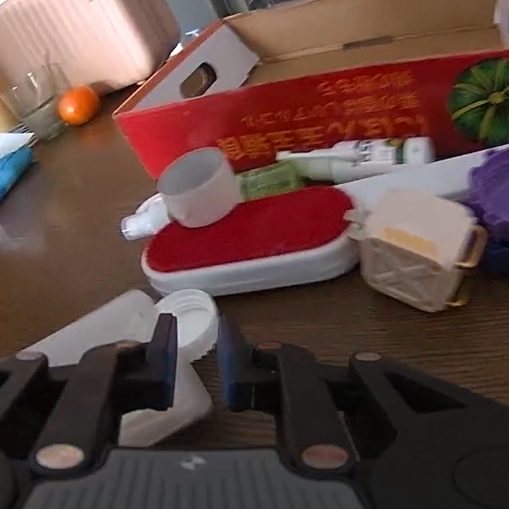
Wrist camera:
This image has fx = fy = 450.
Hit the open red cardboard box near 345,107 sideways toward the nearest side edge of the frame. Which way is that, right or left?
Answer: right
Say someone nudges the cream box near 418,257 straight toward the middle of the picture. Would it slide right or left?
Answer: left
